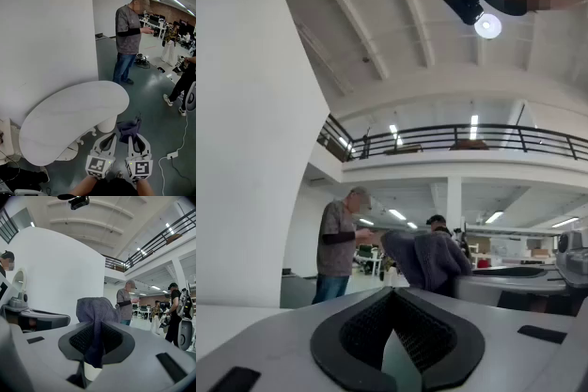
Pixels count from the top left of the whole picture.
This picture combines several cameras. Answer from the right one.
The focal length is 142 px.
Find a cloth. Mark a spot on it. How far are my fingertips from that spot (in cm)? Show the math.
Where the fingertips would meet: at (399, 283), depth ~ 11.0 cm
Cloth: at (428, 259), depth ~ 11.2 cm
Forward = object depth - fingertip depth = 11.2 - 11.0 = 0.2 cm
Right of the fingertips ~ 2.4 cm
Down from the fingertips ~ -1.9 cm
Distance = sqrt(forward**2 + right**2 + down**2) = sqrt(0.2**2 + 2.4**2 + (-1.9)**2) = 3.1 cm
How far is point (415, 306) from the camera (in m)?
0.078
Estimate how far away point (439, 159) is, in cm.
221.7
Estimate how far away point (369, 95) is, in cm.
330.6
